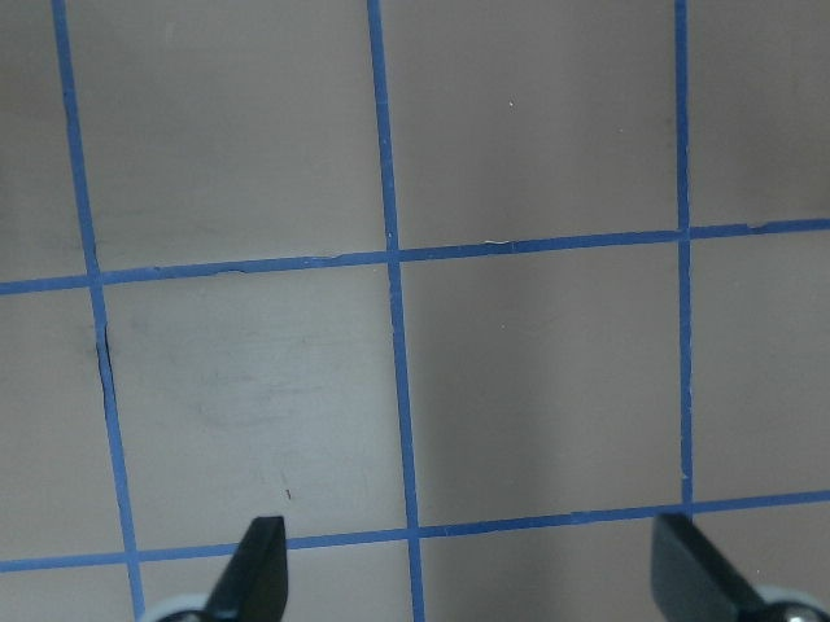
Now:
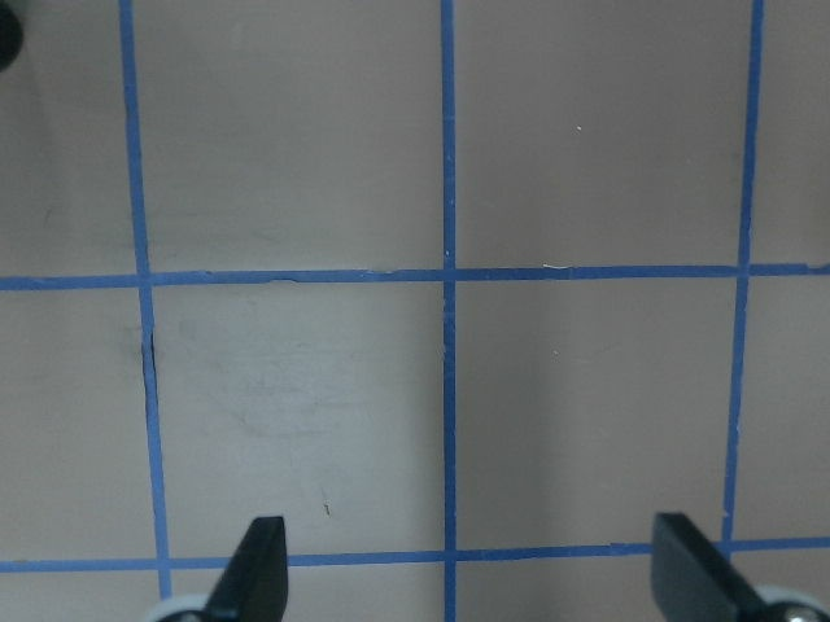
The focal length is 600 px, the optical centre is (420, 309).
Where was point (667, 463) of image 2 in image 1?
[622, 429]
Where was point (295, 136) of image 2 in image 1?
[231, 129]
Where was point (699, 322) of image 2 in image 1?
[643, 288]
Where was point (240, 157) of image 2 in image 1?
[179, 153]
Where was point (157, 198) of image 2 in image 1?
[102, 198]
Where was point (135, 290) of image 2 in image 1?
[86, 290]
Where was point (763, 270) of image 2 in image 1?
[704, 232]
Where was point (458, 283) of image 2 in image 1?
[402, 263]
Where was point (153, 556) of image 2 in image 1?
[121, 550]
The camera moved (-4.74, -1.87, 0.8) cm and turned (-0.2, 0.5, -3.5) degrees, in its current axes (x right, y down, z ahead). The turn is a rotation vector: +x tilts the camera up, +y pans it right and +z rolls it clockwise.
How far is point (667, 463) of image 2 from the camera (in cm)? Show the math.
In image 1: (622, 429)
Lens distortion: small
Without the rotation = (622, 429) rotated by (0.2, -0.5, 3.5) degrees = (608, 438)
Shift in x = 608 - 667 = -59 px
Pixels from centre = 608 - 420 = 188 px
Depth = (focal length * move right - pixels from centre * move ahead) / shift = (600 * (-4.74) - 188 * 0.8) / (-59) = (-2844 - 150.4) / (-59) = -2994.4 / (-59) = 50.8 cm
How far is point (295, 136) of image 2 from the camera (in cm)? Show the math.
In image 1: (231, 129)
Lens distortion: small
Without the rotation = (231, 129) rotated by (0.2, -0.5, 3.5) degrees = (236, 115)
Shift in x = 236 - 295 = -59 px
Pixels from centre = 236 - 420 = -184 px
Depth = (focal length * move right - pixels from centre * move ahead) / shift = (600 * (-4.74) - (-184) * 0.8) / (-59) = (-2844 - (-147.2)) / (-59) = -2696.8 / (-59) = 45.7 cm
